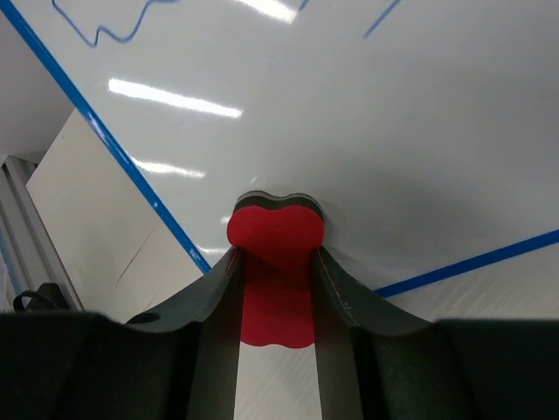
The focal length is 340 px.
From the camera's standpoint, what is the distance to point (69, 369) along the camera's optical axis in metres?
0.032

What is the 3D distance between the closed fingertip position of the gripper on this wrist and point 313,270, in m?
0.027

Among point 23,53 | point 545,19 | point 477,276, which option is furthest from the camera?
point 23,53

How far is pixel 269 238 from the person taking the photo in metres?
0.142

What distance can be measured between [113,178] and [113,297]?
11.0cm

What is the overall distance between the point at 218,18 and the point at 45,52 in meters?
0.068

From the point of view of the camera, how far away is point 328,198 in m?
0.152

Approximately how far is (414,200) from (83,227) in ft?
0.990

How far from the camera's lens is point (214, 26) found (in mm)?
121

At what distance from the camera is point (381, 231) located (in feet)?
0.514

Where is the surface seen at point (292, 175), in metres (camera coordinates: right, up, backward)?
(0.005, 0.017, -0.148)

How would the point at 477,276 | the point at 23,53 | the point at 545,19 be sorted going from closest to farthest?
the point at 545,19, the point at 477,276, the point at 23,53

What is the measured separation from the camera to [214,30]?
121mm

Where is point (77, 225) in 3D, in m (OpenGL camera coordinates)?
(-0.197, -0.010, -0.327)

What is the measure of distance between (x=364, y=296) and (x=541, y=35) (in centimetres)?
11.3

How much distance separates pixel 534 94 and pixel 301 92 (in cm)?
8.7

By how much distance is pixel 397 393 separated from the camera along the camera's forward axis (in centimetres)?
4.6

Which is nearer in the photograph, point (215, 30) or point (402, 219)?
point (215, 30)

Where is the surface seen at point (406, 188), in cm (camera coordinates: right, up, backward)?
(5.4, 1.1, -14.6)

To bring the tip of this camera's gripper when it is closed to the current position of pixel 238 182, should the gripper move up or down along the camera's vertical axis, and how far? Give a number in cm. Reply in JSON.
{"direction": "up", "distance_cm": 3.2}

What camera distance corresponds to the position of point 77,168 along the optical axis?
35.0 cm

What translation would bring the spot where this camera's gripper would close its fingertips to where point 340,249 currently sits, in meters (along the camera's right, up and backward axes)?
(0.030, 0.001, -0.015)

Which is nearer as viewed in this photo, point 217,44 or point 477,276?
point 217,44

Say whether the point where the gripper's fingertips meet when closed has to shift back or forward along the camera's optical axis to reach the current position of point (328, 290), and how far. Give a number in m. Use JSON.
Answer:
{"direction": "back", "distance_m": 0.056}

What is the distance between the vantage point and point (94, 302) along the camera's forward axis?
0.291 meters

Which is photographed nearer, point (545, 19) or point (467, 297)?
point (545, 19)

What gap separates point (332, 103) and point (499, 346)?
0.379 ft
